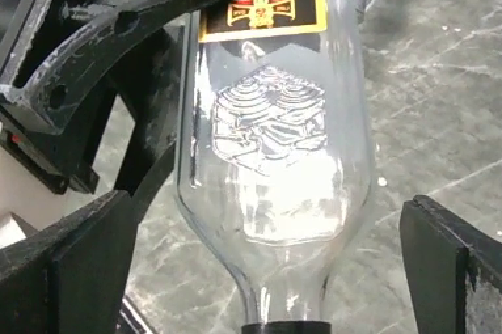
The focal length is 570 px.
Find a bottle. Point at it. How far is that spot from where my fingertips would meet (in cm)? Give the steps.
Where the fingertips would meet: pixel (268, 204), depth ≈ 14.9 cm
Bottle: pixel (274, 148), depth ≈ 18.1 cm
Ahead = object depth - fingertip depth = 18.1 - 14.9 = 3.2 cm
Right of the fingertips ≈ 0.1 cm
Down from the fingertips ≈ -1.3 cm
Total distance = √(ahead² + right² + down²) = √(3.2² + 0.1² + (-1.3)²) = 3.5 cm
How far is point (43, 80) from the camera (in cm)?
16.8
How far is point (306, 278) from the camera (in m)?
0.171
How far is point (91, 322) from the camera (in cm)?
11.5
